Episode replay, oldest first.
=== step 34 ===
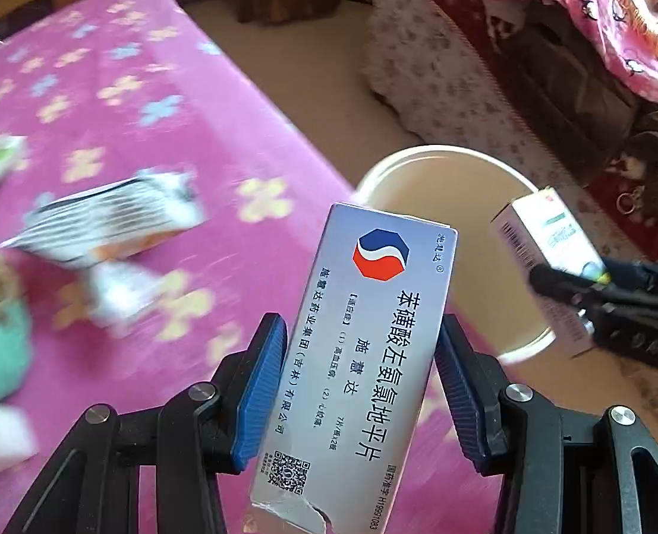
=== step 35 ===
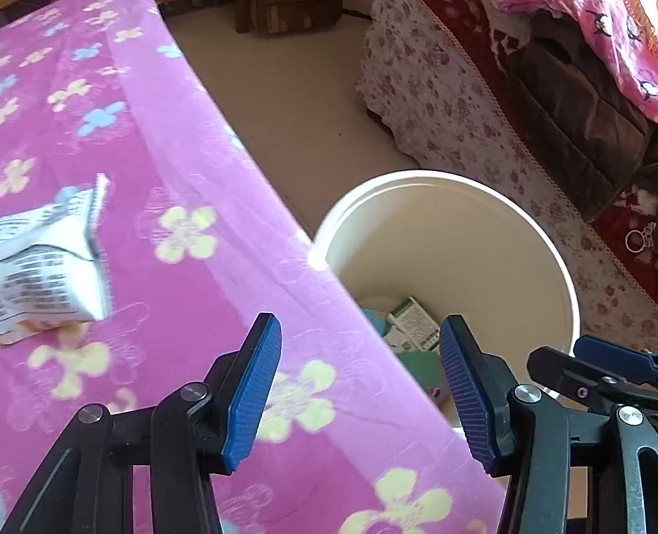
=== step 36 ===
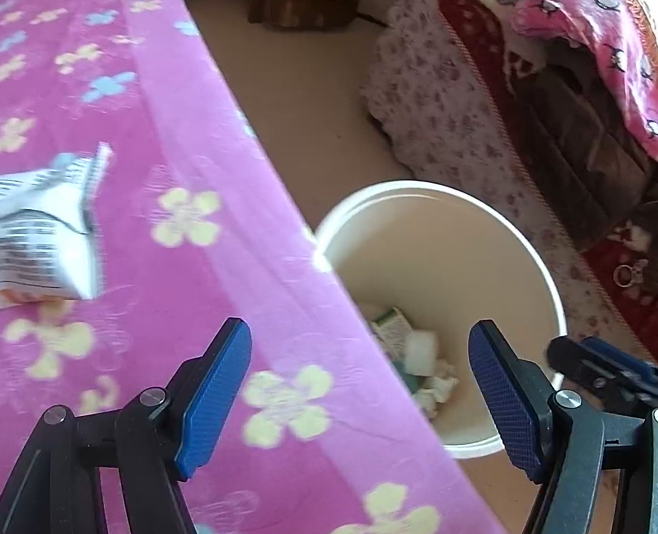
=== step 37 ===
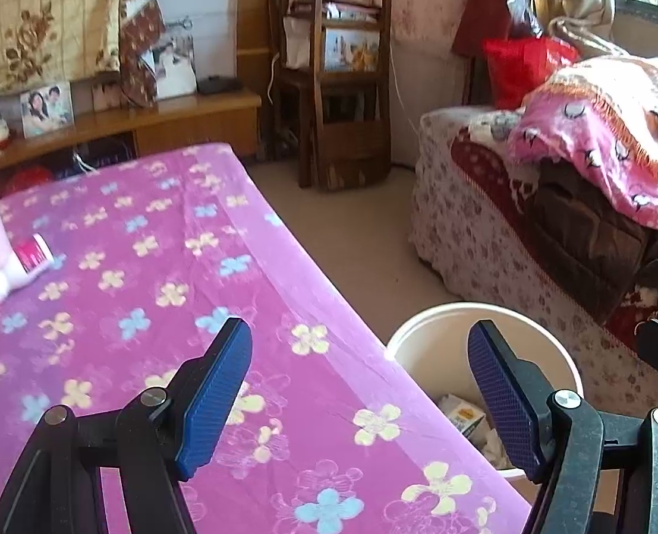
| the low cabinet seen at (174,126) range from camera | 1295 millimetres |
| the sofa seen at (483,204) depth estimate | 792 millimetres |
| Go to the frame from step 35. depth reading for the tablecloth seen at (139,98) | 249 millimetres |
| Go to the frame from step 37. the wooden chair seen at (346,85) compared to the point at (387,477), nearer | the point at (387,477) |
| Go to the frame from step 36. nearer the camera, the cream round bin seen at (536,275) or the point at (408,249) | the cream round bin seen at (536,275) |
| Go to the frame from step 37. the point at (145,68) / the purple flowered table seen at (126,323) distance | 1362 millimetres |
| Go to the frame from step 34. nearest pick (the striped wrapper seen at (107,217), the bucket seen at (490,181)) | the striped wrapper |
